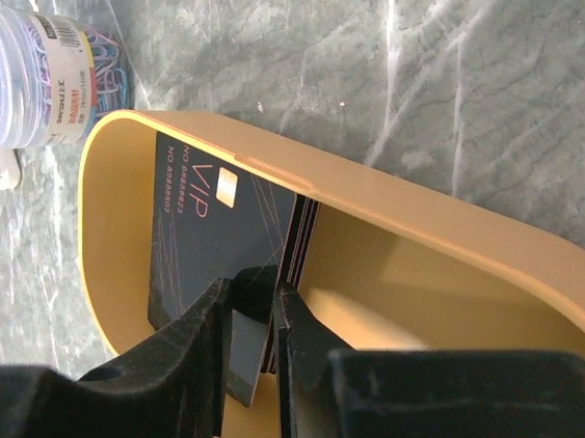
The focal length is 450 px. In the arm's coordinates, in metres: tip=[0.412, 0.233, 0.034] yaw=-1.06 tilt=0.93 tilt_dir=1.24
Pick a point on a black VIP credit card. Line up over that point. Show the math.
Black VIP credit card: at (232, 220)
Spot straight below the gripper: (254, 293)
Offset right in the picture ≈ -0.006 m
Offset up in the picture ≈ 0.025 m
Picture right, in the arm's axes = (cos(yaw), sin(yaw)) = (cos(-1.06), sin(-1.06)) = (0.489, -0.872)
Picture up, in the arm's axes = (-sin(yaw), cos(yaw)) = (0.872, 0.489)
Move = offset right × picture right + offset up × picture up = -0.006 × (0.489, -0.872) + 0.025 × (0.872, 0.489) = (0.019, 0.017) m
Target = tip + move = (0.412, 0.233) + (0.019, 0.017) = (0.431, 0.250) m
Distance to move = √(0.019² + 0.017²) = 0.025 m
Lined up already (within 0.02 m)? 0.025 ≥ 0.02, so no
